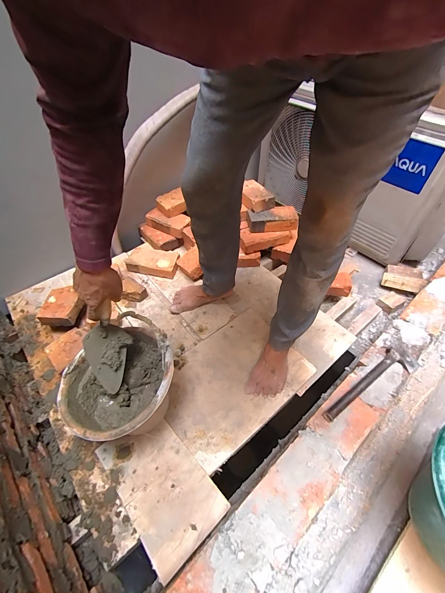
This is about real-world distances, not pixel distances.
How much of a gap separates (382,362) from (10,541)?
0.740 meters

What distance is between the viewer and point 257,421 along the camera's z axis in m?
0.699

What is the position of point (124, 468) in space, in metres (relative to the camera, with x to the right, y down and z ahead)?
(-0.225, 0.394, 0.613)

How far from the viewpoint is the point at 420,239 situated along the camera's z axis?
1042 millimetres

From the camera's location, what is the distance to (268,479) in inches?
19.58

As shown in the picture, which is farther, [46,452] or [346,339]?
[346,339]

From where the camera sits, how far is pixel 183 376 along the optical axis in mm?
766

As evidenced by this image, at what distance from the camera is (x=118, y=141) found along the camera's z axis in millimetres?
390

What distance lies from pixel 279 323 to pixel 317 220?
32.0 cm

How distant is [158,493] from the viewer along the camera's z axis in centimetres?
58.5

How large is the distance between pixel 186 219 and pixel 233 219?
19.29 inches

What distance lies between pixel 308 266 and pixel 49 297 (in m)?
0.747

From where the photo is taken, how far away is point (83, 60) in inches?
10.82

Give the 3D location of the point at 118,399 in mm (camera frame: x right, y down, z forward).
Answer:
(-240, 239, 619)

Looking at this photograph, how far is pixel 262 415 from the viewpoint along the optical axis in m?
0.708

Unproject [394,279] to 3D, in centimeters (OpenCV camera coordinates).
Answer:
(67.3, -6.8, 104.9)

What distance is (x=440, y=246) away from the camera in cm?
120.3

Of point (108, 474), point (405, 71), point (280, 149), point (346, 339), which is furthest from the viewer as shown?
point (280, 149)

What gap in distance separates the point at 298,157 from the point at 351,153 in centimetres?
86.1

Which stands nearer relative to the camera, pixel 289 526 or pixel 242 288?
pixel 289 526

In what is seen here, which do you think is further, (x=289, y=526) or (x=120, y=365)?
(x=120, y=365)

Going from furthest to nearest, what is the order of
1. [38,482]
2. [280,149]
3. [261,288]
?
[280,149]
[261,288]
[38,482]

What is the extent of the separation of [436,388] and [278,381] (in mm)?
401
